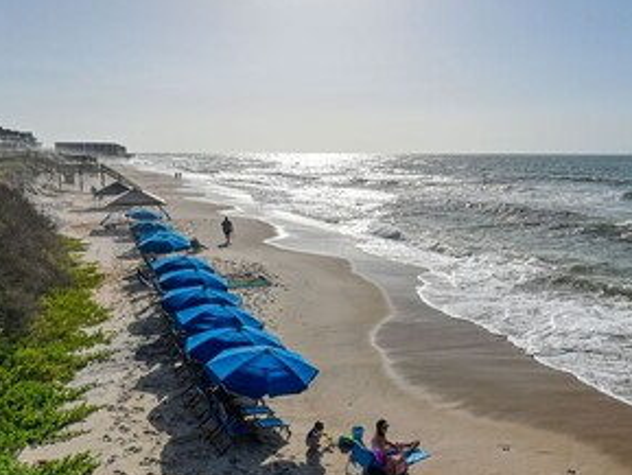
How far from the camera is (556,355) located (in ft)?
47.0

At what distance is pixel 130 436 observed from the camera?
1110 cm

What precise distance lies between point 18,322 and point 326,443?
28.0 ft

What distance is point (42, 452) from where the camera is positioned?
35.0 feet

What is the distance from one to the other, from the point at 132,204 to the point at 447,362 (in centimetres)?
2577

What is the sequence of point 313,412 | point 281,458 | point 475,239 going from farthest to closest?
point 475,239
point 313,412
point 281,458

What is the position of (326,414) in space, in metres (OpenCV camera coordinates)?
(0.33, 3.44, 12.14)

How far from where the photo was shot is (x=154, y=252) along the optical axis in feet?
74.0

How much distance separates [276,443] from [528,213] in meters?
36.5

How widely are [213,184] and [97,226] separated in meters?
45.0

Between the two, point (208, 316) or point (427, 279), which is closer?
point (208, 316)

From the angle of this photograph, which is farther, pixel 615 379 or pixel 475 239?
pixel 475 239

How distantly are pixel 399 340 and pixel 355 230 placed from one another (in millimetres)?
22316

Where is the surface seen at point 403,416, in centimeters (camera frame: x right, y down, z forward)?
(180, 353, 1193)

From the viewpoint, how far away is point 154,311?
18.7m

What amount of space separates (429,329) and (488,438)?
22.2 feet

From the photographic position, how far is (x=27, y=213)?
24932mm

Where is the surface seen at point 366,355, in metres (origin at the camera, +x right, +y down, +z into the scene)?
(1.38, 2.98, 15.45)

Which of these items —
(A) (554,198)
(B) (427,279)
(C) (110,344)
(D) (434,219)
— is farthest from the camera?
(A) (554,198)

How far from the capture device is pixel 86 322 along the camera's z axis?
17592mm

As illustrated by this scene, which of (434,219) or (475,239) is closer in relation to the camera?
(475,239)

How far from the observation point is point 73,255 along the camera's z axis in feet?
90.4

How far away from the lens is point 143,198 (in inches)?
1449
